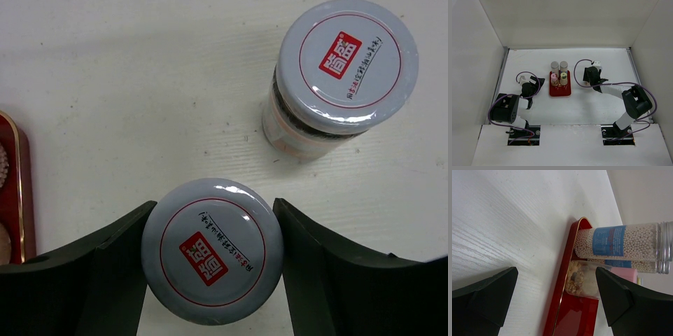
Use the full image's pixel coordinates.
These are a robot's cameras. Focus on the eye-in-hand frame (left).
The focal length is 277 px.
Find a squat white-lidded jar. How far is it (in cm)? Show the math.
Position in the image: (212, 251)
Edges: (141, 252), (283, 252)
Size in the image = 283 - 141 = 142 px
Physical size ≈ 5.8 cm
Depth = focal length × physical size / size in the image = 277 × 5.8 / 142 = 11.3 cm
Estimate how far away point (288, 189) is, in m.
0.209
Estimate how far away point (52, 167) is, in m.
0.221
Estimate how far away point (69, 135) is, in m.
0.224
